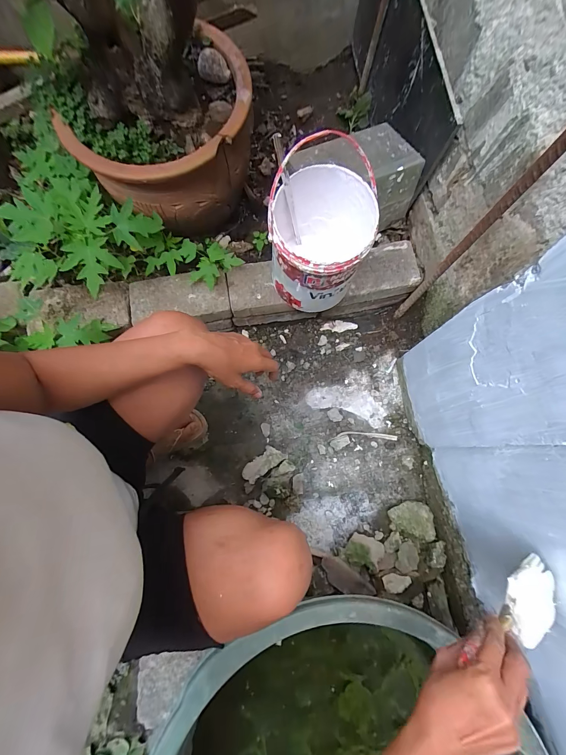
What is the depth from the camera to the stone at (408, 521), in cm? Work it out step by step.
Edges: (388, 517), (433, 517)
Real size across the line of sight ≈ 10.2 cm
Size in pixels = 433 - 388 = 45 px
Focal length ≈ 300 px
Depth = focal length * real size / size in pixels = 300 * 10.2 / 45 = 68.0 cm
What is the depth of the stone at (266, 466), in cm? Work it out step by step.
Edges: (243, 479), (279, 450)
Real size across the line of sight ≈ 10.5 cm
Size in pixels = sqrt((279 - 243)^2 + (479 - 450)^2) = 46 px
Depth = focal length * real size / size in pixels = 300 * 10.5 / 46 = 68.5 cm
